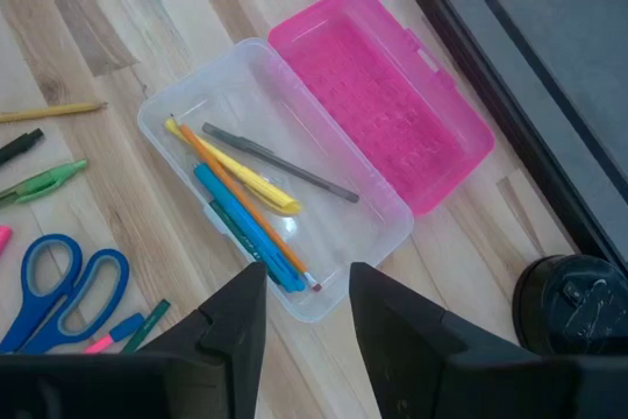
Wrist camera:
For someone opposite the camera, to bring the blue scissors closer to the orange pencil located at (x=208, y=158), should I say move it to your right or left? Left
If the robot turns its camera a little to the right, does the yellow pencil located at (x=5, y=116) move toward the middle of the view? No
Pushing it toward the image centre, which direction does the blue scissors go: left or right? Right
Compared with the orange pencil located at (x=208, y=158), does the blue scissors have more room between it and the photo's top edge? Yes
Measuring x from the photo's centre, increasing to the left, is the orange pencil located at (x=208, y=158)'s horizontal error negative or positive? Positive
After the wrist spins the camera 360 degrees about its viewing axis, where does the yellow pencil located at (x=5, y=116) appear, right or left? Left
